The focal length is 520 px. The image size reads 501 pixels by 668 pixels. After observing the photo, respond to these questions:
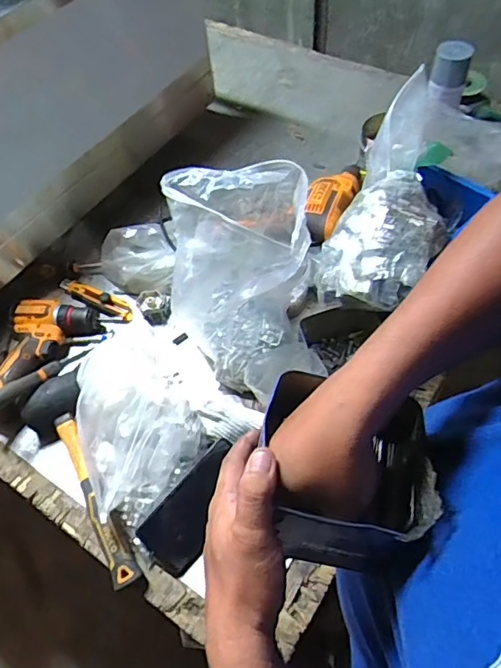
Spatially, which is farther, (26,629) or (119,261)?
(26,629)

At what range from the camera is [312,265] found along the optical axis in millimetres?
840

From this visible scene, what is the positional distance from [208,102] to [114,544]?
98.9 centimetres

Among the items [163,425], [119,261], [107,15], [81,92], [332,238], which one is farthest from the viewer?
[81,92]

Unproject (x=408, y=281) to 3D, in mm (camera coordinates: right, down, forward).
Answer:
(211, -70, 687)

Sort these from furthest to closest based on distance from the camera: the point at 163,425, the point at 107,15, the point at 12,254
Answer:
the point at 107,15, the point at 12,254, the point at 163,425

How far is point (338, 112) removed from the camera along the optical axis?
1273 mm

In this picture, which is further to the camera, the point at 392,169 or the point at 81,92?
the point at 81,92

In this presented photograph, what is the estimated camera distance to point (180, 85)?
3.794 ft

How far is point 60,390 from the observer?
2.461 ft

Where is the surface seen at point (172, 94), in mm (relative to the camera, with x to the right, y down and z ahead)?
(-177, -544, 1173)

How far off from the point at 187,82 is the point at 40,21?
32.3cm

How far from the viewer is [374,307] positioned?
73.3 cm

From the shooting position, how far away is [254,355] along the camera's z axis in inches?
31.36

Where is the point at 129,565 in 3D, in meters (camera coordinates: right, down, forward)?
(-0.150, 0.287, 0.639)

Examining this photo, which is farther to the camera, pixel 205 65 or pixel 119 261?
pixel 205 65

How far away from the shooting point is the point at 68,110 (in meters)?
1.312

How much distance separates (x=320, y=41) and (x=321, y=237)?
2078 millimetres

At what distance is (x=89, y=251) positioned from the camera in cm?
99.4

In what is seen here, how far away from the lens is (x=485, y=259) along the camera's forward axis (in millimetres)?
339

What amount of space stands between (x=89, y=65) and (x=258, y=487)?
4.003ft

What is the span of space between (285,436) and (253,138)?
3.170 feet

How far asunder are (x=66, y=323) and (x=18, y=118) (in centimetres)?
72.2
